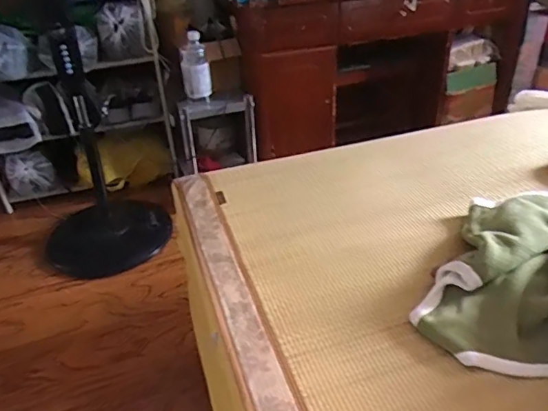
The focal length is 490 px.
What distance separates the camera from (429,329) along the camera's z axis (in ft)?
1.93

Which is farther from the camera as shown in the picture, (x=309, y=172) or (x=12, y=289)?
(x=12, y=289)

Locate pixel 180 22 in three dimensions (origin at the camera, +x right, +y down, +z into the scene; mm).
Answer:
(-300, -585, 1566)

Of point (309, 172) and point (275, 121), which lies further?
point (275, 121)

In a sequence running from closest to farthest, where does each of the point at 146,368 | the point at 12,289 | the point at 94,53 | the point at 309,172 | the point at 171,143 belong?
the point at 309,172 → the point at 146,368 → the point at 12,289 → the point at 94,53 → the point at 171,143

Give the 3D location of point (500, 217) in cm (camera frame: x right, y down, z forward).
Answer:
(32.0, 1.7, 69.5)

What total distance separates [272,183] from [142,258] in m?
0.76

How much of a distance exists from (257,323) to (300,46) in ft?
3.60

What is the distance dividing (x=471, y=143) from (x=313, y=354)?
58.9 cm

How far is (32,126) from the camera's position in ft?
4.88

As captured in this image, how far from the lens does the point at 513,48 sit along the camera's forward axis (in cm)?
171.7

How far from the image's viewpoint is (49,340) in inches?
46.51

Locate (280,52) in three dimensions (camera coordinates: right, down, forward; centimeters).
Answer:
(1.9, -46.6, 149.0)

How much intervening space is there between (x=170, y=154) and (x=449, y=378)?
4.316 feet

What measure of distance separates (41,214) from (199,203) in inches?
39.42

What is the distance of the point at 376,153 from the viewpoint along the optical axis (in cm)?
95.9

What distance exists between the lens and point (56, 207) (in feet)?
5.31

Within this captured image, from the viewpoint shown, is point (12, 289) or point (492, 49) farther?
point (492, 49)

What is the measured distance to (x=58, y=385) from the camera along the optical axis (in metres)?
1.09

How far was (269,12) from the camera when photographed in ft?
4.58

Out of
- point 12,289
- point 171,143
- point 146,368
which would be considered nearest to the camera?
point 146,368

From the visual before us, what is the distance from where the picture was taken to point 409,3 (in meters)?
1.53

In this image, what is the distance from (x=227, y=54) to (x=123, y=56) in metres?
0.39
